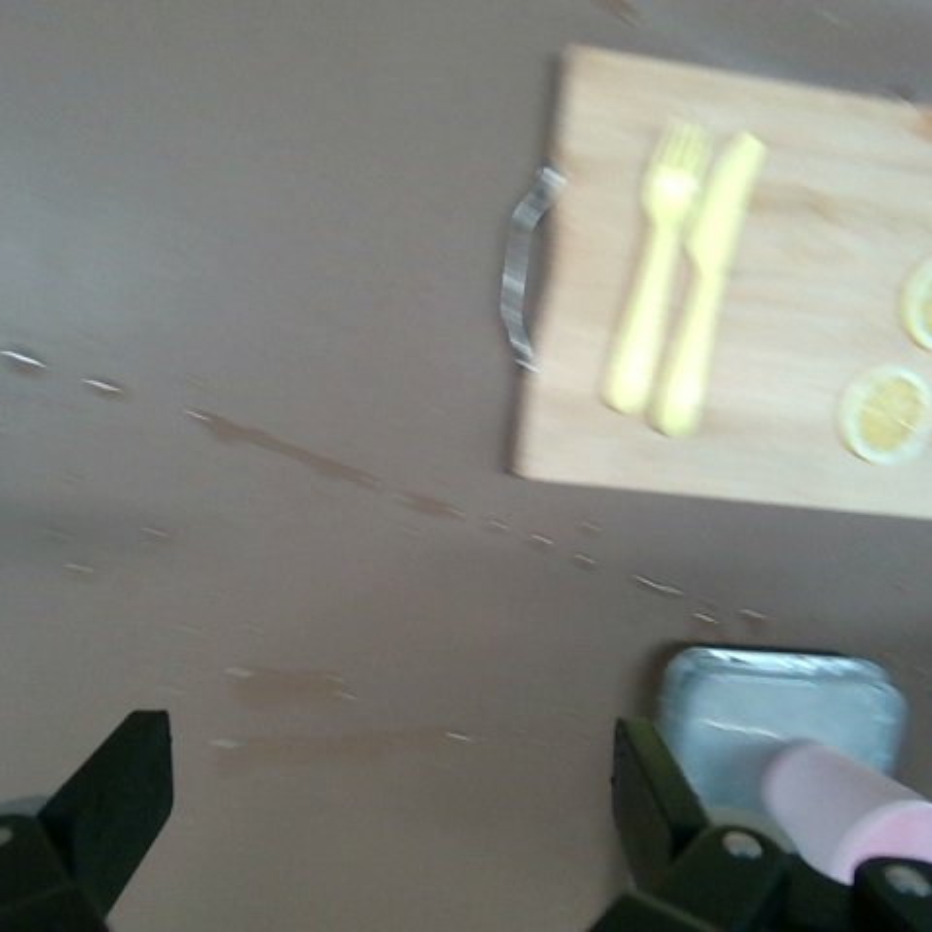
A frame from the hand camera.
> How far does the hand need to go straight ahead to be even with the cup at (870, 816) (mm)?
205 millimetres.
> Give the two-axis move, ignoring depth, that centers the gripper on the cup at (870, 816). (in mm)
The move is 229 millimetres to the right and 130 millimetres down.
